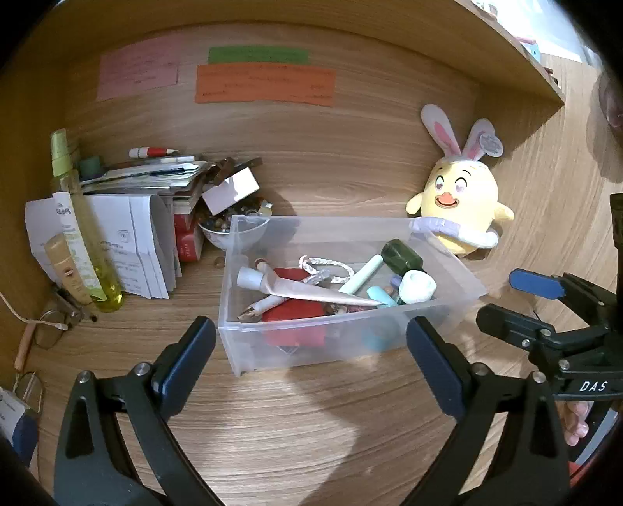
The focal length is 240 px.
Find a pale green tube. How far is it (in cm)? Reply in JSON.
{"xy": [360, 278], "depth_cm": 29.8}
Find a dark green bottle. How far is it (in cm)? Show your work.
Location: (401, 259)
Edges: (392, 271), (413, 249)
Size in pixels = sqrt((413 - 392)**2 + (271 - 249)**2) = 30 px
Actual size ~ 4.2 cm
Depth = focal length * actual size / size in pixels = 240 * 4.2 / 30 = 33.6 cm
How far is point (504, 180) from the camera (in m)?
0.33
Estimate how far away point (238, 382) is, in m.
0.19
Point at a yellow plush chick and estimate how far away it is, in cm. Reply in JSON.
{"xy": [460, 210], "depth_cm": 33.3}
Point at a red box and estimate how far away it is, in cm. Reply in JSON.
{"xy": [296, 311], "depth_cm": 21.4}
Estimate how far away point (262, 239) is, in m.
0.30
